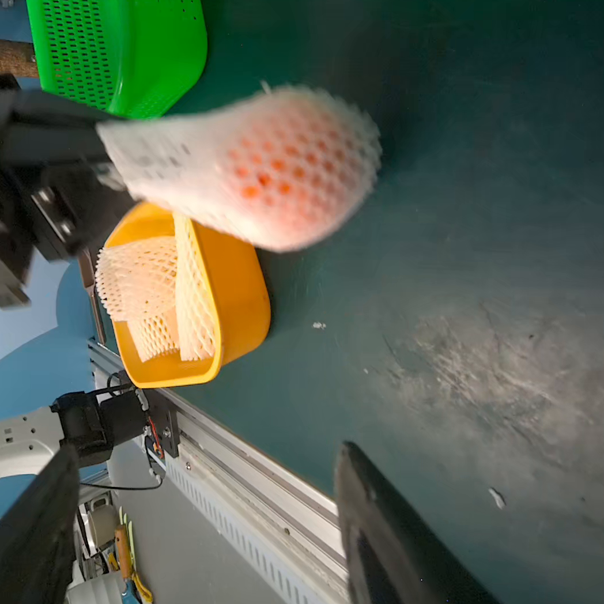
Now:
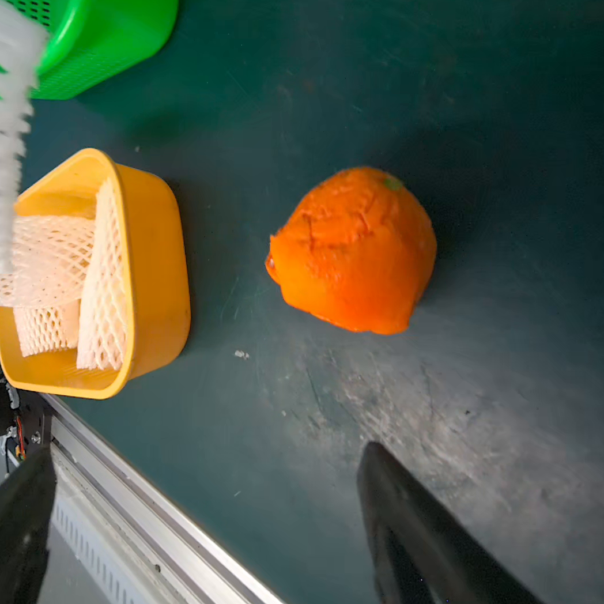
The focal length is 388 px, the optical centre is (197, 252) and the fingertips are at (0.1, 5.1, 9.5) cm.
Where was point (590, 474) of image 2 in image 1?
out of view
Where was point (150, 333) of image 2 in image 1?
[234, 319]
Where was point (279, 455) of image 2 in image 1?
[369, 409]
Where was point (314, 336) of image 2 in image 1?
[378, 295]
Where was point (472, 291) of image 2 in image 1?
[511, 222]
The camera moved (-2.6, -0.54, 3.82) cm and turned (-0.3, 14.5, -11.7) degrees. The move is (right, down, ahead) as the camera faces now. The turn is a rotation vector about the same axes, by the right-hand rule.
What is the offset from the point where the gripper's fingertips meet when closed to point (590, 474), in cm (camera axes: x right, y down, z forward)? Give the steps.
Match in image 1: out of view, so can't triangulate
Depth by eye ≈ 14.5 cm
Right of the camera ≈ 14.7 cm
Down from the camera ≈ 7.8 cm
From the fingertips = (right, down, depth) - fingertips = (14.7, 7.8, 14.5) - (0.1, 5.1, 9.5) = (14.6, 2.7, 5.0) cm
Would the fingertips close on that exact spot? no
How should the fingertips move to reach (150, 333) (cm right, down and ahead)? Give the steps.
Match in image 1: (234, 319)
Lens distortion: small
Corrected for the turn = (234, 319) rotated by (0.3, -14.5, 11.7) degrees = (121, 314)
Disparity in x = 121 - 150 = -29 px
Pixels from centre = 121 - 197 = -76 px
Depth = (focal length · move right - pixels from centre · move ahead) / disparity = (388 · (-2.6) - (-76) · 3.82) / (-29) = (-1008.8 - (-290.32)) / (-29) = -718.48 / (-29) = 24.8 cm
Right of the camera ≈ -3.0 cm
Down from the camera ≈ 4.9 cm
From the fingertips = (right, down, depth) - fingertips = (-3.0, 4.9, 24.8) - (0.1, 5.1, 9.5) = (-3.1, -0.2, 15.3) cm
Would the fingertips close on that exact spot? no
